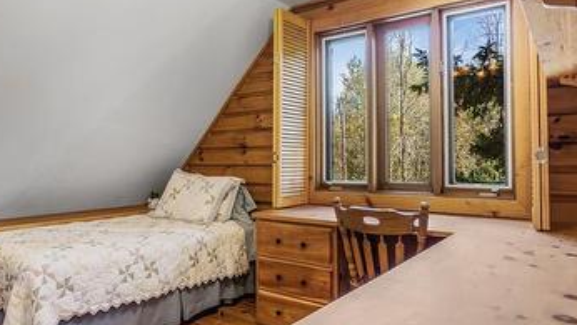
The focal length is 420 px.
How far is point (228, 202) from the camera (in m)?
3.277
